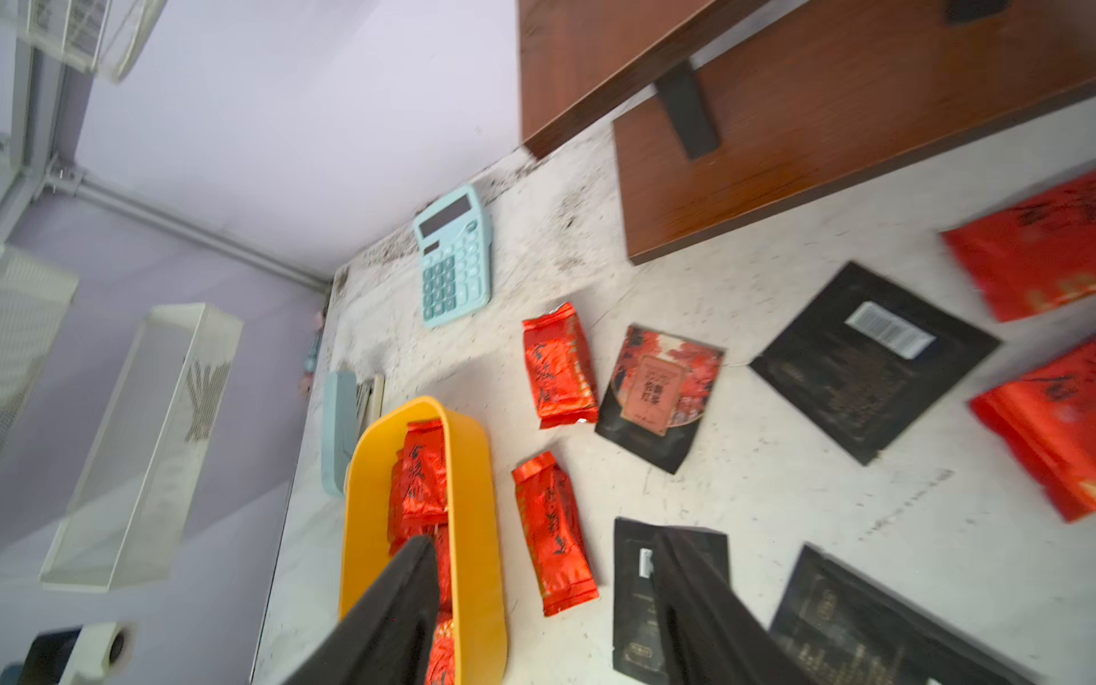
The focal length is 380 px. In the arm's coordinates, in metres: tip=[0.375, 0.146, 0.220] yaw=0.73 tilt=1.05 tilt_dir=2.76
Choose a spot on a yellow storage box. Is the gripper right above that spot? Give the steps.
Yellow storage box: at (474, 526)
Spot straight below the gripper: (741, 537)
Error right in the picture ≈ -0.196 m
Error up in the picture ≈ 0.003 m
Picture right, in the arm's axes = (cos(yaw), sin(yaw)) = (cos(0.73), sin(0.73)) = (0.745, 0.667)
Picture up, in the arm's axes = (-sin(yaw), cos(yaw)) = (-0.667, 0.745)
Move = error right × picture right + error up × picture up = -0.196 × (0.745, 0.667) + 0.003 × (-0.667, 0.745) = (-0.148, -0.128) m
New position = tip + move = (0.375, 0.146) + (-0.148, -0.128) = (0.227, 0.018) m
Distance to move = √((-0.148)² + (-0.128)²) = 0.196 m
Lined up (within 0.02 m)? 0.196 ≥ 0.02, so no
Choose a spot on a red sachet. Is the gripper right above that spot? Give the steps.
Red sachet: at (546, 498)
Spot straight below the gripper: (741, 537)
Error right in the picture ≈ -0.142 m
Error up in the picture ≈ 0.024 m
Picture right, in the arm's axes = (cos(yaw), sin(yaw)) = (cos(0.73), sin(0.73)) = (0.745, 0.667)
Picture up, in the arm's axes = (-sin(yaw), cos(yaw)) = (-0.667, 0.745)
Move = error right × picture right + error up × picture up = -0.142 × (0.745, 0.667) + 0.024 × (-0.667, 0.745) = (-0.122, -0.077) m
New position = tip + move = (0.375, 0.146) + (-0.122, -0.077) = (0.253, 0.069) m
Distance to move = √((-0.122)² + (-0.077)²) = 0.144 m
Lined up (within 0.02 m)? 0.144 ≥ 0.02, so no
